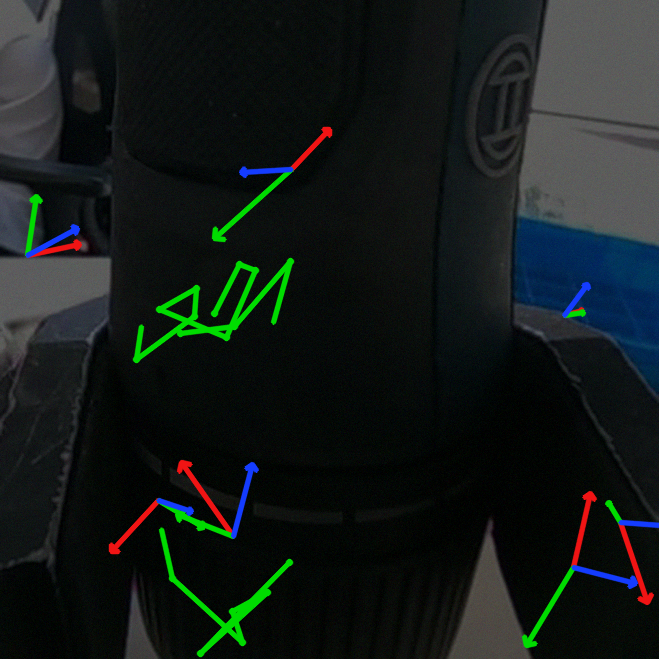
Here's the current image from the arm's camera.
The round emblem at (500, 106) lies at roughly 64 mm from the camera.
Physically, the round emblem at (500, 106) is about 11 mm in length.
